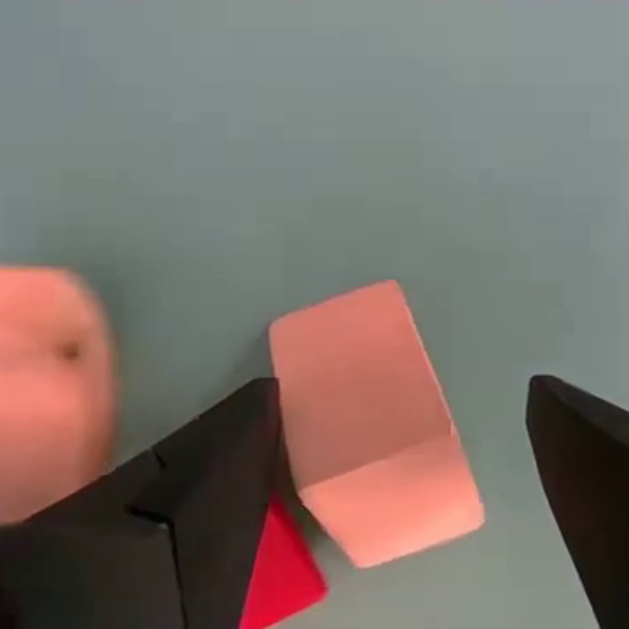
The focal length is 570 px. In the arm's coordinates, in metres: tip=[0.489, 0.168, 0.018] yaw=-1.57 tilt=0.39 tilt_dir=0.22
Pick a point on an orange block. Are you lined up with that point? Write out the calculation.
Orange block: pixel (388, 491)
Spot straight below the gripper: (418, 406)
Offset right in the picture ≈ -0.005 m
Offset up in the picture ≈ -0.014 m
Picture right, in the arm's axes = (cos(yaw), sin(yaw)) = (cos(-1.57), sin(-1.57)) = (0.001, -1.000)
Picture up, in the arm's axes = (-sin(yaw), cos(yaw)) = (1.000, 0.001)
Move = offset right × picture right + offset up × picture up = -0.005 × (0.001, -1.000) + (-0.014) × (1.000, 0.001) = (-0.014, 0.005) m
Target = tip + move = (0.489, 0.168) + (-0.014, 0.005) = (0.475, 0.173) m
Distance to move = √((-0.014)² + 0.005²) = 0.015 m
Lined up (within 0.02 m)? 0.015 < 0.02, so yes
